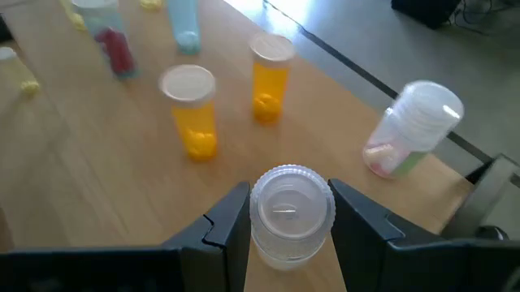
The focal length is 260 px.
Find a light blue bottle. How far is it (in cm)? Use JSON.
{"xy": [188, 40], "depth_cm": 22.9}
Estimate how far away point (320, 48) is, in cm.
184.5
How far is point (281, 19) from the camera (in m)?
2.01
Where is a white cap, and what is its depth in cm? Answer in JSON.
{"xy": [187, 82], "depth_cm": 13.3}
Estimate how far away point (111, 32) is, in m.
0.18
